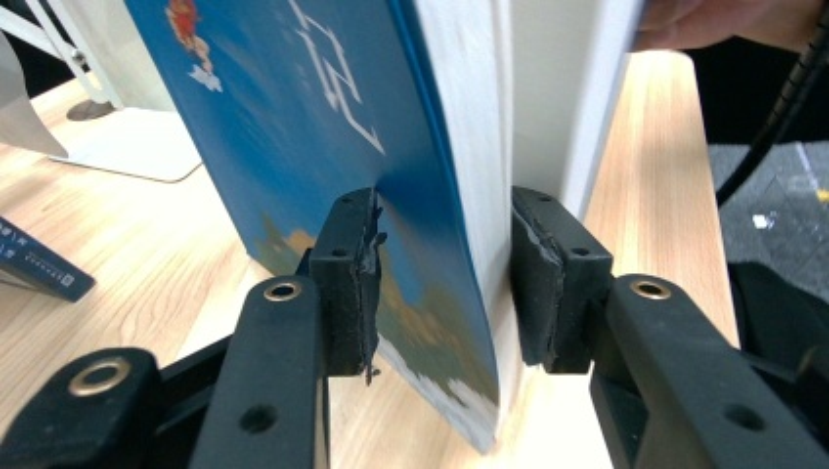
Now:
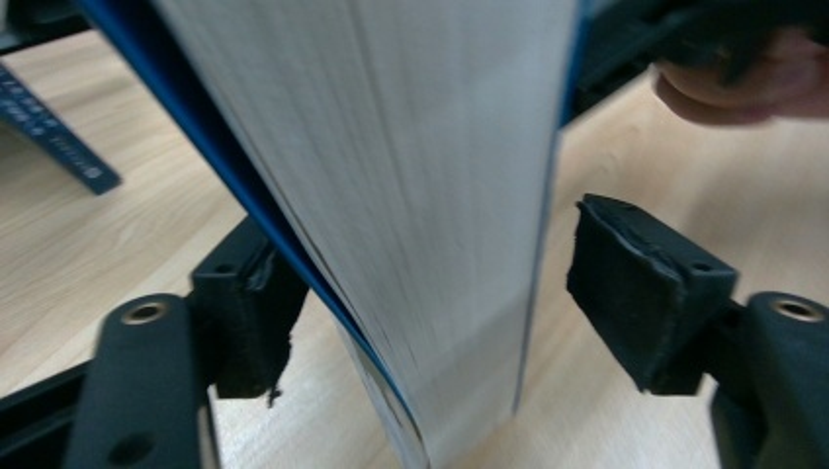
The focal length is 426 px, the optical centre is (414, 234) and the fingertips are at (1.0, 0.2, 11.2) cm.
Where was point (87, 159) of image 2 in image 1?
[59, 268]
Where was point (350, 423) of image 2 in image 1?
[417, 420]
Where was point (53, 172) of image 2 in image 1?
[8, 292]
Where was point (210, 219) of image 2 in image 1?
[209, 292]
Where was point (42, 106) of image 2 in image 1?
[11, 227]
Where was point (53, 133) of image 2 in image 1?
[26, 251]
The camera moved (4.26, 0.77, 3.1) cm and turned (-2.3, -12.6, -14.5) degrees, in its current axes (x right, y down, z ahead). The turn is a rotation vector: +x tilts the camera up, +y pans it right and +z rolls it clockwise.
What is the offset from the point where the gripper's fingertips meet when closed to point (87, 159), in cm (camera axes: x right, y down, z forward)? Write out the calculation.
Match in image 1: (59, 268)
Lens distortion: small
With the camera's turn undone = (59, 268) rotated by (2.3, 12.6, 14.5) degrees = (198, 181)
Disparity in x = 198 - 87 = 111 px
Pixels from centre = 198 - 414 = -216 px
Depth = (focal length × move right - pixels from centre × move ahead) / disparity = (426 × 4.26 - (-216) × 3.1) / 111 = (1814.76 - (-669.6)) / 111 = 2484.36 / 111 = 22.4 cm
Right of the camera ≈ -17.5 cm
Down from the camera ≈ -4.0 cm
From the fingertips = (right, down, depth) - fingertips = (-17.5, -4.0, 22.4) - (1.0, 0.2, 11.2) = (-18.5, -4.2, 11.2) cm
Would closing now pinch that exact spot? no
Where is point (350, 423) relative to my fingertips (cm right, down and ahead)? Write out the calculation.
Match in image 1: (417, 420)
Lens distortion: small
With the camera's turn undone = (417, 420) rotated by (2.3, 12.6, 14.5) degrees = (465, 409)
Disparity in x = 465 - 350 = 115 px
Pixels from centre = 465 - 414 = 51 px
Depth = (focal length × move right - pixels from centre × move ahead) / disparity = (426 × 4.26 - 51 × 3.1) / 115 = (1814.76 - 158.1) / 115 = 1656.66 / 115 = 14.4 cm
Right of the camera = (x - centre x) × depth / focal length = (350 - 414) × 14.4 / 426 = -2.2 cm
Down from the camera = (y - centre y) × depth / focal length = (423 - 234) × 14.4 / 426 = 6.4 cm
From the fingertips = (right, down, depth) - fingertips = (-2.2, 6.4, 14.4) - (1.0, 0.2, 11.2) = (-3.2, 6.2, 3.2) cm
Would closing now pinch that exact spot? no
